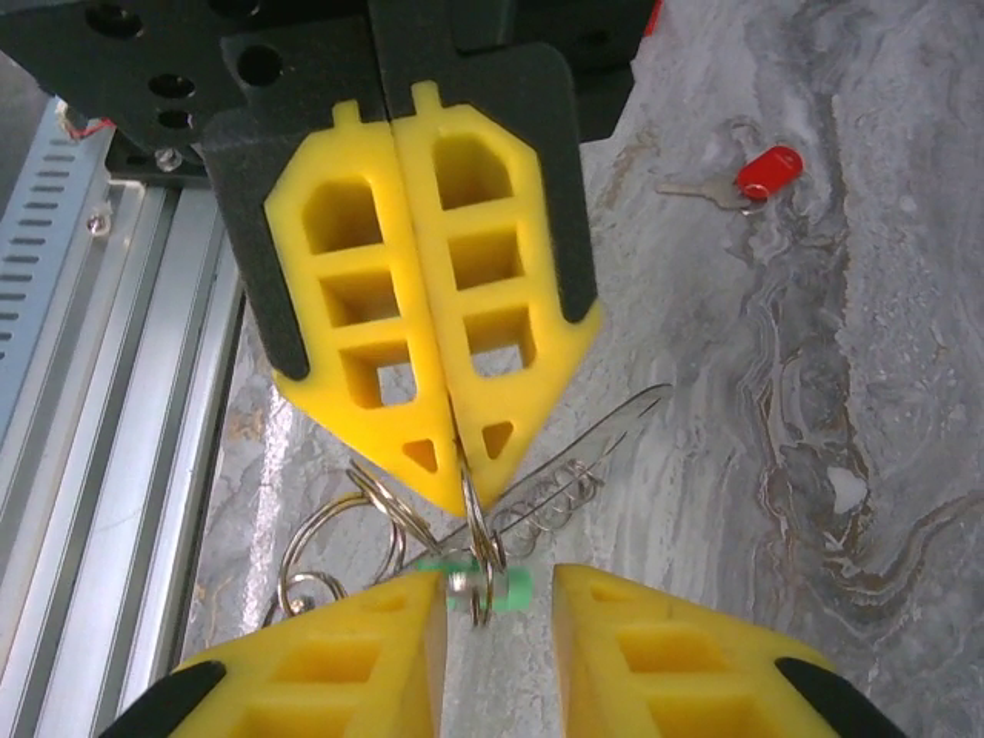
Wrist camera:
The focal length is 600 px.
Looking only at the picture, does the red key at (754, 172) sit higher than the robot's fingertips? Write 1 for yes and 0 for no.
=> 1.
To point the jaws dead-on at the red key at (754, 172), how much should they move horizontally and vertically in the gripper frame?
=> Right 0.148 m, then up 0.029 m.
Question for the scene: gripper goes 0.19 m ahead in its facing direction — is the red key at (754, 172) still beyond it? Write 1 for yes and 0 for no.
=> 1
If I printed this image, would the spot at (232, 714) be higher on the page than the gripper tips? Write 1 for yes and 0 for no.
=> 0.
